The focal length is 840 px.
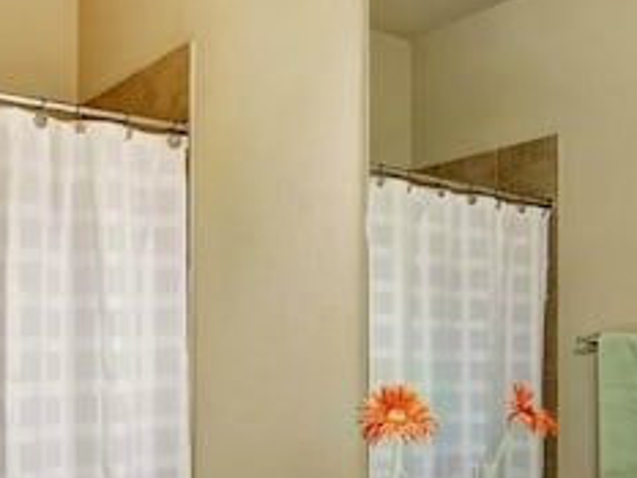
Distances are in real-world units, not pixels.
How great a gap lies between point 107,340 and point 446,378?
879 mm

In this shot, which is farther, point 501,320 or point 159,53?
point 159,53

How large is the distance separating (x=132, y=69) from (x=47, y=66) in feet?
1.50

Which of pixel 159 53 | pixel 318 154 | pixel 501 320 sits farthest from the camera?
pixel 159 53

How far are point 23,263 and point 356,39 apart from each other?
888 millimetres

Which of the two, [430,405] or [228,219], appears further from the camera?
[228,219]

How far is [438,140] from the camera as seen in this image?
5.11 feet

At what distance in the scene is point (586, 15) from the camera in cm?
136

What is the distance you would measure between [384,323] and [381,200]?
0.76 ft

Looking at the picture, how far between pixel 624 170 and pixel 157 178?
1186mm

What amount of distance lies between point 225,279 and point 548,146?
0.86 metres

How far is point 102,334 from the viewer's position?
1.97 m

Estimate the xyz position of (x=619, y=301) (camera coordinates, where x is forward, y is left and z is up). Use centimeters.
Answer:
(125, -45, -10)

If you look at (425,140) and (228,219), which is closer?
(425,140)

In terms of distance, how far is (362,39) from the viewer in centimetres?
164

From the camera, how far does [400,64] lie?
63.3 inches

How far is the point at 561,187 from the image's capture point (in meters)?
1.36

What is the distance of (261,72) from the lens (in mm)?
1901

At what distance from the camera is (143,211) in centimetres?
207

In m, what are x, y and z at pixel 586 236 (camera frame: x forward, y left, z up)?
(1.31, -0.42, 0.00)

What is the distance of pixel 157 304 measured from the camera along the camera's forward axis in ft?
6.73

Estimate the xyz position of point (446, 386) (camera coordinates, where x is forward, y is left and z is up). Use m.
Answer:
(1.47, -0.23, -0.27)

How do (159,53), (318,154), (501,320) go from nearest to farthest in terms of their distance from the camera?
(501,320) → (318,154) → (159,53)
